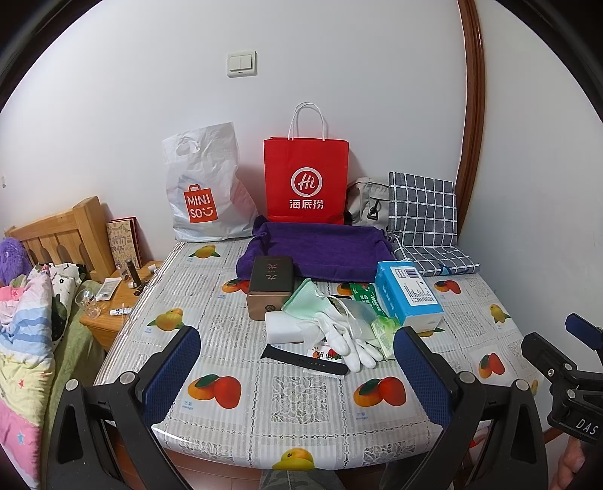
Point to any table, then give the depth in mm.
302,400, 289 millimeters
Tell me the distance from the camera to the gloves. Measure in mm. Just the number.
339
